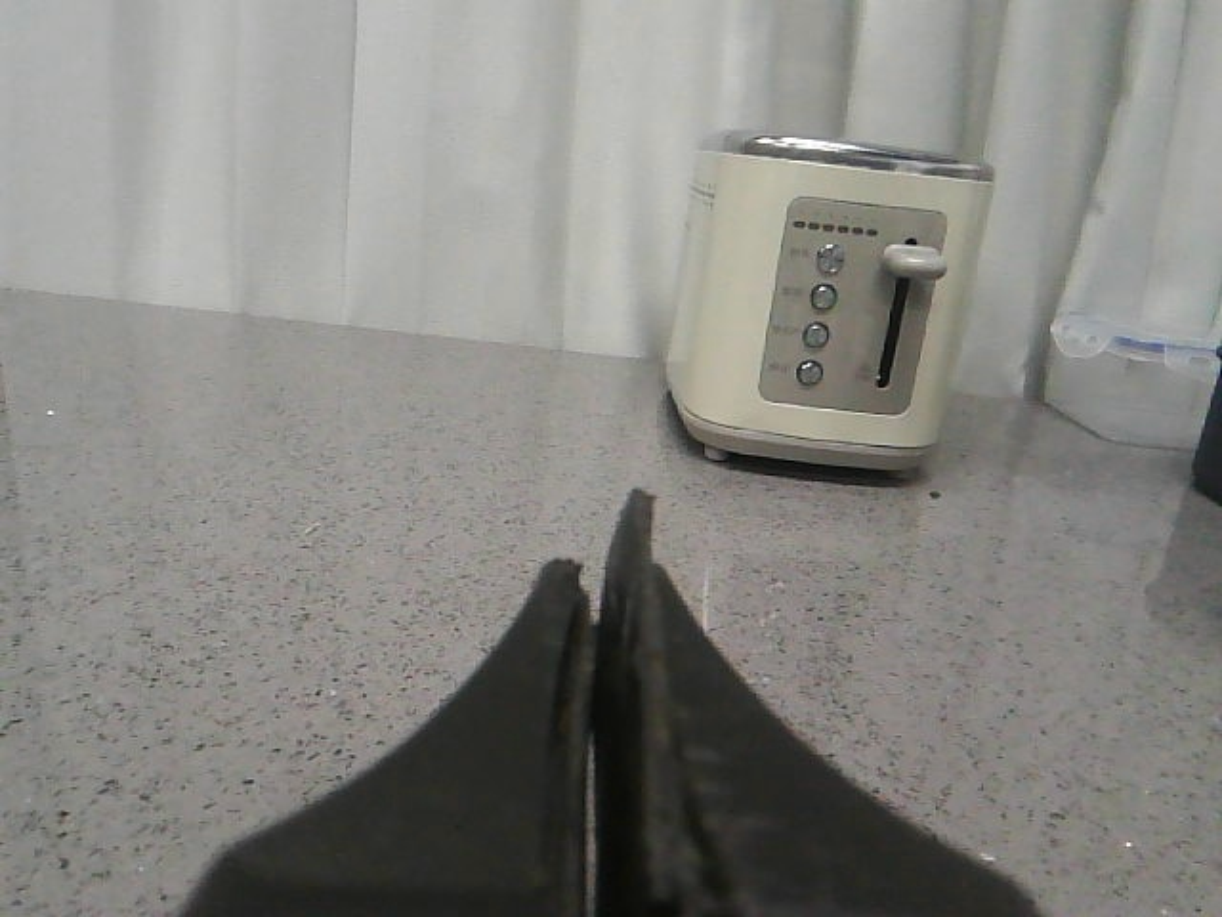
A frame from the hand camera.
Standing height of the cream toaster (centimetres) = 17
